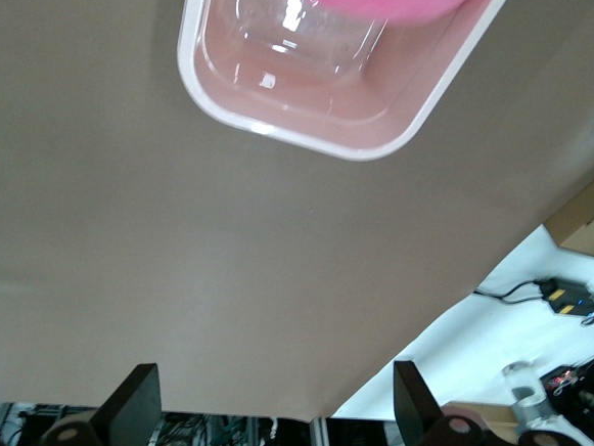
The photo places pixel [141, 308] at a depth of 791mm.
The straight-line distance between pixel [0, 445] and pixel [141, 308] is 737mm.
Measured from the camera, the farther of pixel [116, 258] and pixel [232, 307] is pixel [232, 307].
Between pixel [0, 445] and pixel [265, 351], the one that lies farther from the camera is pixel [265, 351].
